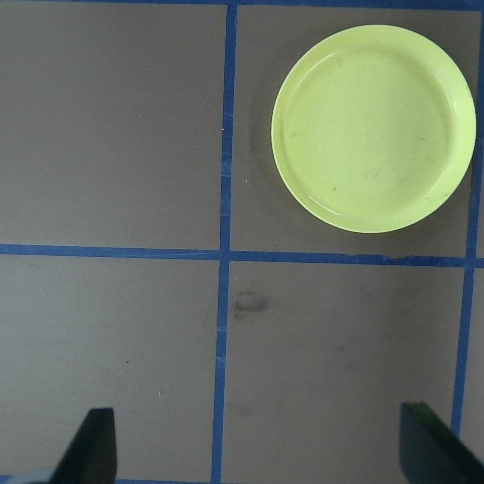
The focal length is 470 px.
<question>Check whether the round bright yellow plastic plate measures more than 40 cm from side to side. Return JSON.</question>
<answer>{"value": false}</answer>
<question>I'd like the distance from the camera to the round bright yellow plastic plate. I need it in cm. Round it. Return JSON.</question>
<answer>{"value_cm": 43}</answer>
